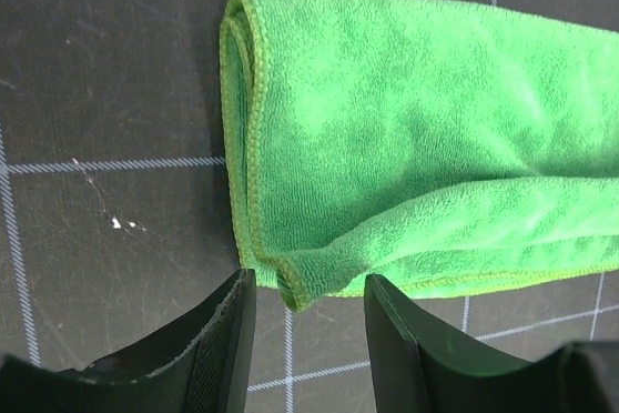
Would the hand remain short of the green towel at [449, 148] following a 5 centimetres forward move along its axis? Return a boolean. True
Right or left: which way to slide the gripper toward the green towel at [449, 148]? Right.
